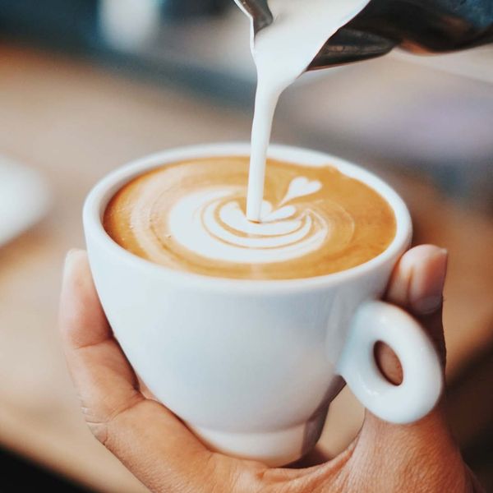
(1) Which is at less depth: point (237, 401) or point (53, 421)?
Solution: point (237, 401)
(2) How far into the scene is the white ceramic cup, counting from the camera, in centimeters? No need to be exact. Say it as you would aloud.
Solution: twenty-seven centimetres
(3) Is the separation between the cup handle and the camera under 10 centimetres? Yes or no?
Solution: no
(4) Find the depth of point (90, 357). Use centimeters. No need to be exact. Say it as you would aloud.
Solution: thirty-four centimetres
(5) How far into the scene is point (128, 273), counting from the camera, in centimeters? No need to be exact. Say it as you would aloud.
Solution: twenty-eight centimetres
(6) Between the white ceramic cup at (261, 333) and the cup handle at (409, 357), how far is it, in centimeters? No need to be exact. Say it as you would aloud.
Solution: four centimetres
